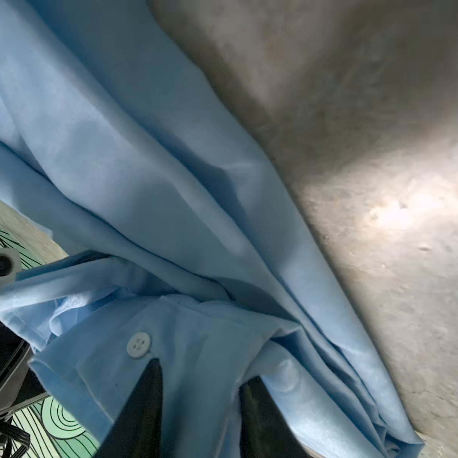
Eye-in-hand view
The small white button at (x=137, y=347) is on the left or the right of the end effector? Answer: Left for the small white button at (x=137, y=347).
